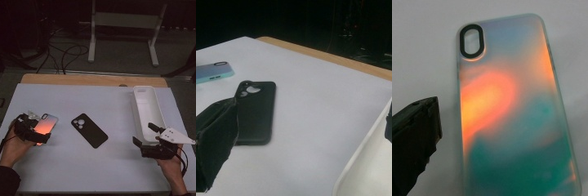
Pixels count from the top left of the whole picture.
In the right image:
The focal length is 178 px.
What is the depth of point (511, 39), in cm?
14.2
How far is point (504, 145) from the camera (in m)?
0.119
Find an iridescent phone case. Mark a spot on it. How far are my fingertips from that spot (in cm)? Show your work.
Where the fingertips would meet: at (525, 110), depth ≈ 11.4 cm
Iridescent phone case: at (517, 118), depth ≈ 12.4 cm
Forward = object depth - fingertip depth = 12.4 - 11.4 = 1.0 cm
Right of the fingertips ≈ -0.5 cm
Down from the fingertips ≈ 0.7 cm
Distance = √(forward² + right² + down²) = √(1.0² + (-0.5)² + 0.7²) = 1.3 cm
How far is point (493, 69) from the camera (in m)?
0.135
